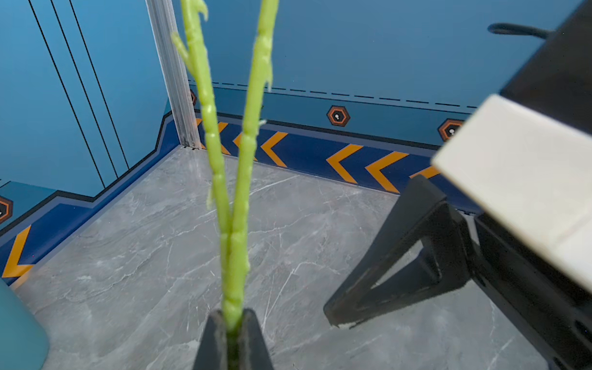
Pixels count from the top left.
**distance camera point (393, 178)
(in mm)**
715 mm

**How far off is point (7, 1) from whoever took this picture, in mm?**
408 mm

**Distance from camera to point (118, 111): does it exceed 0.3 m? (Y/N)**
Y

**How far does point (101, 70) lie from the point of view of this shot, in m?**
0.589 m

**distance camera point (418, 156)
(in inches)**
26.3 in

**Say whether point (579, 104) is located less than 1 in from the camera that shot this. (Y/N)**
N

